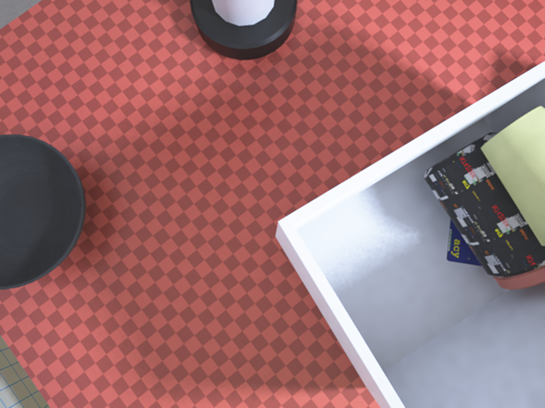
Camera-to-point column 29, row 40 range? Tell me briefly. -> It's roughly 20 in from the lens.
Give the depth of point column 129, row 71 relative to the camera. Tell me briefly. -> Roughly 19 in from the viewpoint.
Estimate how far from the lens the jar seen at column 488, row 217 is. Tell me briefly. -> It's about 15 in away.
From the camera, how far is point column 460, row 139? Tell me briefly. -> Looks like 19 in.
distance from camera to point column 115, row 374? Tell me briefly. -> Depth: 18 in.
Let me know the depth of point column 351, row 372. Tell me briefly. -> 18 in or so.
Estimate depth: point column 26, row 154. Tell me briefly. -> It's roughly 18 in from the lens.
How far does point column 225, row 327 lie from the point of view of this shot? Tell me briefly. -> About 18 in.
